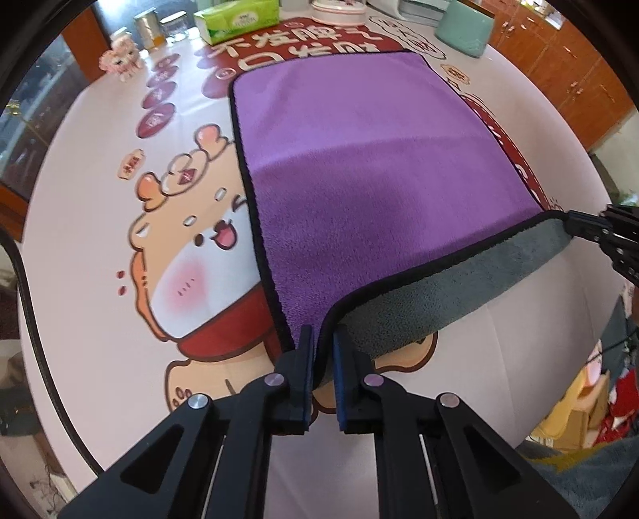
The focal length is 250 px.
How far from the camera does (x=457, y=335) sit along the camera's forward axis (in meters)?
0.158

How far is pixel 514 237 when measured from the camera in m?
0.168

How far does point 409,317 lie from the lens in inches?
5.68

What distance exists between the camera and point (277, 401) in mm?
71

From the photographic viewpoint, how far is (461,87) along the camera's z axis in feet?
0.785

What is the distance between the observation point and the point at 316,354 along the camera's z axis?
4.79 inches

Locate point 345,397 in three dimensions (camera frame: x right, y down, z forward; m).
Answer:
(0.009, 0.042, 0.073)

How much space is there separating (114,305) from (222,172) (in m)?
0.148

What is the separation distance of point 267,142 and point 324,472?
0.863 feet

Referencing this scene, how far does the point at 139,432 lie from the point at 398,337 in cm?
21.9

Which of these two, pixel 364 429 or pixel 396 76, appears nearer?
pixel 364 429

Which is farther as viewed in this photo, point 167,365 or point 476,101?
point 476,101

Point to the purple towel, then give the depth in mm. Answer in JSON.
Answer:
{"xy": [360, 167], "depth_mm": 182}

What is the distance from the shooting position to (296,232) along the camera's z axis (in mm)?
167

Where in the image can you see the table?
(100,319)

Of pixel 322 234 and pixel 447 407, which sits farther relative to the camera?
pixel 322 234

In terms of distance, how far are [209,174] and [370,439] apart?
0.241 meters

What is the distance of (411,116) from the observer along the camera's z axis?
0.203 metres

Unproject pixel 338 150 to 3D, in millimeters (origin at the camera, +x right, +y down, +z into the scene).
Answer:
(18, -99, 185)
